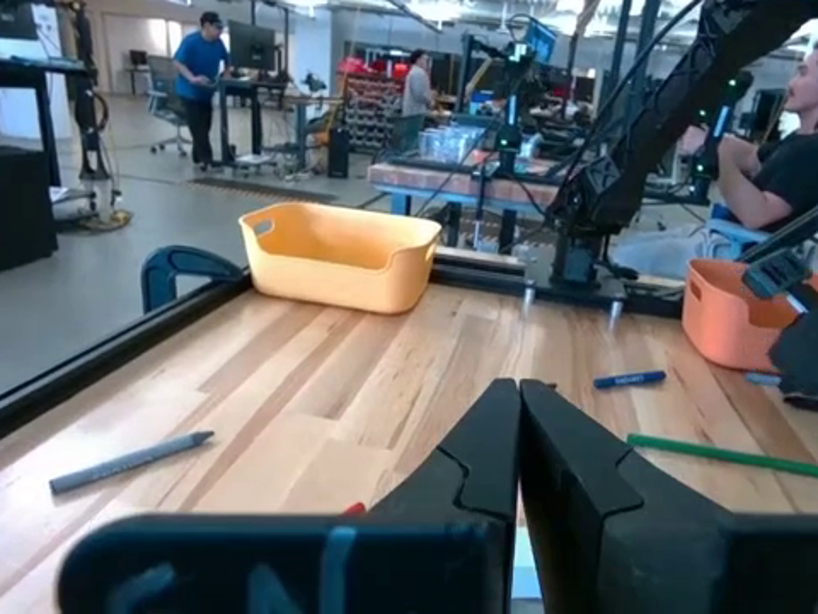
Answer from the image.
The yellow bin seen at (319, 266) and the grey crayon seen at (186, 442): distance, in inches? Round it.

10 inches

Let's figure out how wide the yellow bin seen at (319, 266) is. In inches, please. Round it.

8 inches

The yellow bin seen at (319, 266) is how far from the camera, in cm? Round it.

57 centimeters

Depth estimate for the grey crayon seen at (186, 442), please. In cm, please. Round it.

35 centimeters

